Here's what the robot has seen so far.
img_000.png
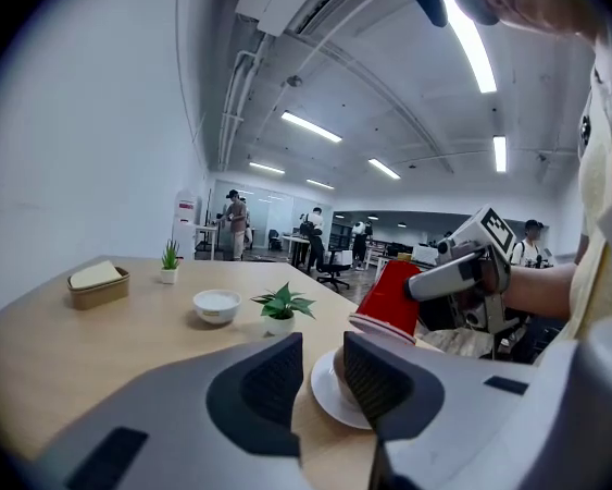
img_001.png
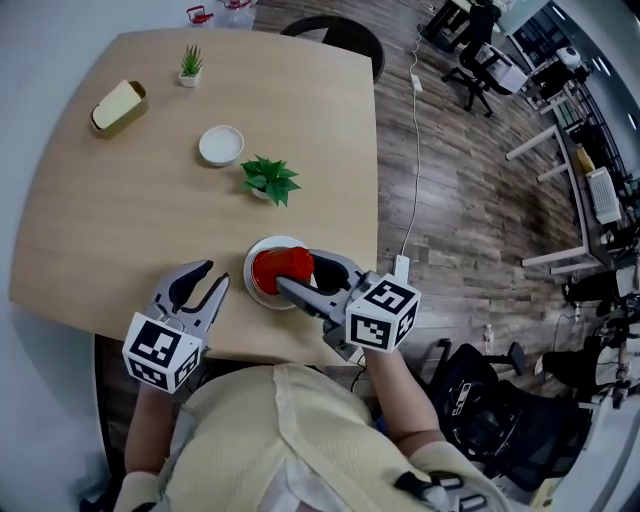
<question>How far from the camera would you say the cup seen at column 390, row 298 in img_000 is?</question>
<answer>I'd estimate 0.4 ft.</answer>
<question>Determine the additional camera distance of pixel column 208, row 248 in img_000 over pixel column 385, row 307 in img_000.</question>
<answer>14.4 ft behind.</answer>
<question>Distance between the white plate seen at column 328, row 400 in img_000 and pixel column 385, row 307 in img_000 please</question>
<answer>roughly 0.5 ft</answer>
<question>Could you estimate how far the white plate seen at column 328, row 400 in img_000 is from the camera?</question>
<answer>Estimated at 0.5 ft.</answer>
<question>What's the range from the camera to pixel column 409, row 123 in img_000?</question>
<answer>8.0 ft from the camera.</answer>
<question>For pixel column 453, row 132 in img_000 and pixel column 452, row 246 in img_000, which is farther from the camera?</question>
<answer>Pixel column 453, row 132 in img_000, it's more distant.</answer>
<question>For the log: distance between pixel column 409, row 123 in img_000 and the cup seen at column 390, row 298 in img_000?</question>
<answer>Around 12.7 ft, point to point.</answer>
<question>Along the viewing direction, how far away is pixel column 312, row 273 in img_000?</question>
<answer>Roughly 12.3 ft.</answer>
